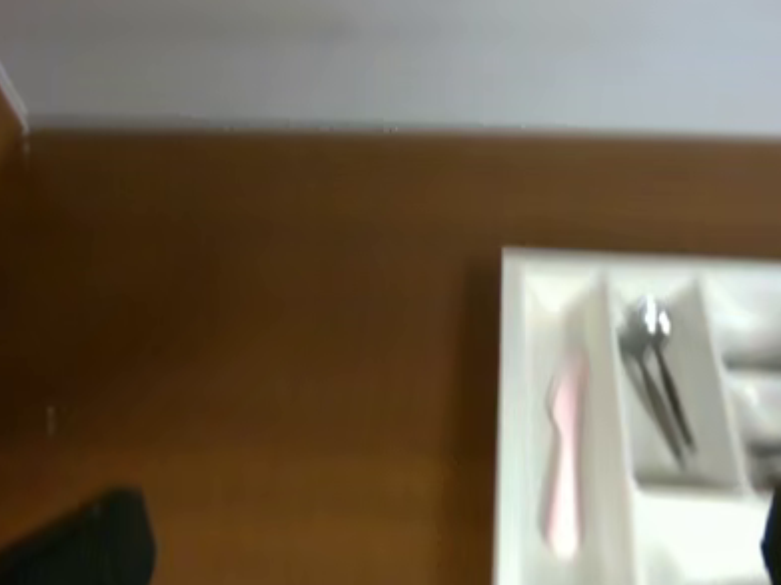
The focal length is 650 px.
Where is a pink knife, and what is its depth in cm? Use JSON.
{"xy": [570, 384], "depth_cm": 55.6}
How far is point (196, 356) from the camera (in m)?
0.576
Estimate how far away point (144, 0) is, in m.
0.666
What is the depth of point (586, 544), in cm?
47.3
